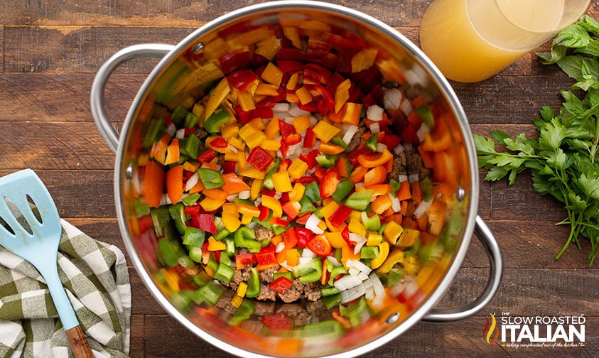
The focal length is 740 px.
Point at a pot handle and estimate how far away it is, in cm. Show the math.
Position in the image: (104, 76)
Edge pixels: (96, 124), (143, 43)
Size in the image = √((143 - 96)² + (124 - 43)²) = 94 px
Actual size ≈ 7.0 cm
Distance from the camera = focal length × actual size / size in the image = 740 × 7.0 / 94 = 55.1 cm
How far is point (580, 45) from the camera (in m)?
0.655
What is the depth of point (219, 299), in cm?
64.3
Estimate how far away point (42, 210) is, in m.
0.660
